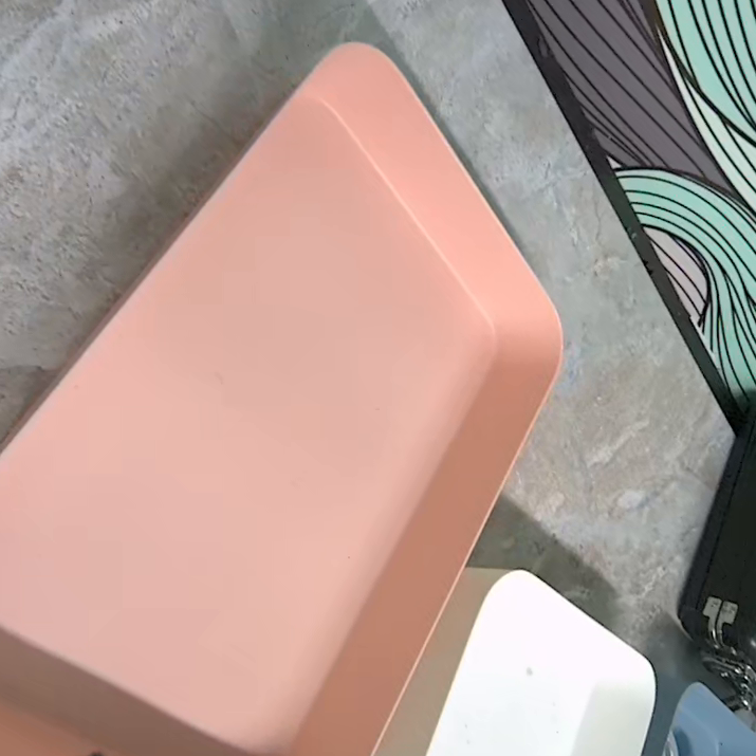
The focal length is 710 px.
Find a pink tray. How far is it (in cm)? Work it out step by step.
Position in the image: (174, 590)
Edges: (73, 363), (468, 555)
Size in pixels = sqrt((468 - 73)^2 + (555 - 363)^2) = 439 px
Real size ≈ 18.3 cm
Depth = focal length * real size / size in pixels = 710 * 18.3 / 439 = 29.6 cm
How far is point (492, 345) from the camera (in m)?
0.39
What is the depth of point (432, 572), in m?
0.33
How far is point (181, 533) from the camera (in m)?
0.28
